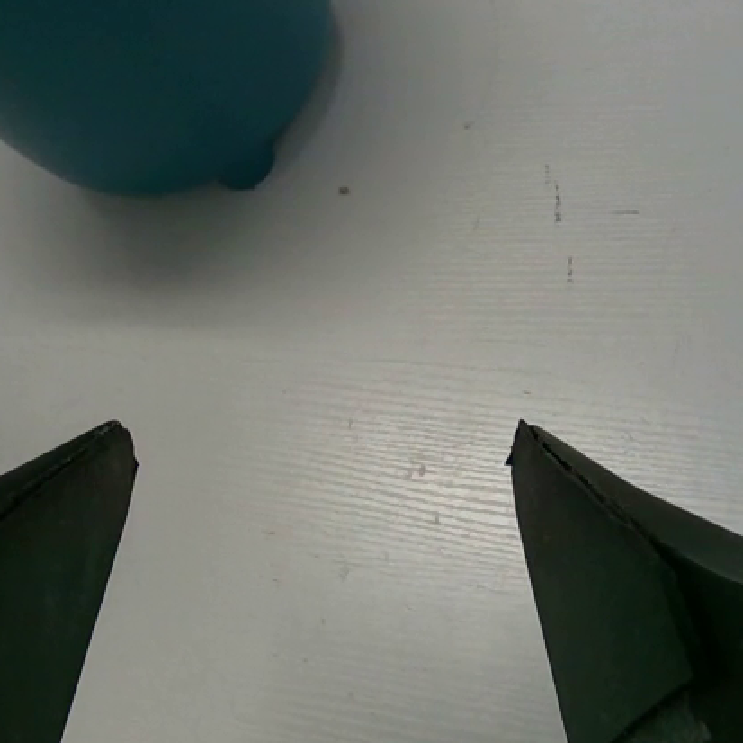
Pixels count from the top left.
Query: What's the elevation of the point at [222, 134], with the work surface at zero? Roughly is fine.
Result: 5cm.
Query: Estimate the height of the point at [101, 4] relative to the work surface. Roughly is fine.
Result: 14cm.
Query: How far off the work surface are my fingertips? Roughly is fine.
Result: 17cm.
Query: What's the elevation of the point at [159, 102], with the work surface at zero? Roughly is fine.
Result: 9cm.
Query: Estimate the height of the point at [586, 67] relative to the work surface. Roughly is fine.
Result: 0cm.
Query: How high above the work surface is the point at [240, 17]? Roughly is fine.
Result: 10cm.
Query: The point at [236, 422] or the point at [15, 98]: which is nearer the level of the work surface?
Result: The point at [236, 422].
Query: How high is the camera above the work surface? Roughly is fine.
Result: 31cm.
